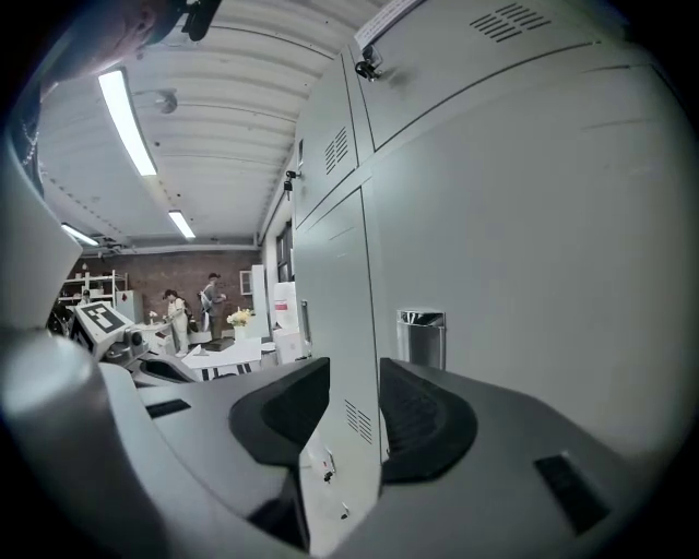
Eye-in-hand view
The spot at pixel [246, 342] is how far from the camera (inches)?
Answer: It's about 59.4 in away.
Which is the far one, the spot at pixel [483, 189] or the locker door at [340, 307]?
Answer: It would be the locker door at [340, 307].
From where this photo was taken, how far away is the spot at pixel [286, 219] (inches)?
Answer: It's 118.0 in away.
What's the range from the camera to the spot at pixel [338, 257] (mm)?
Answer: Estimated at 242 mm.
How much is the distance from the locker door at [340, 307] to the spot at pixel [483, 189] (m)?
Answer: That's roughly 0.216 m.
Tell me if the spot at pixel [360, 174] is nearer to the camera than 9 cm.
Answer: nope
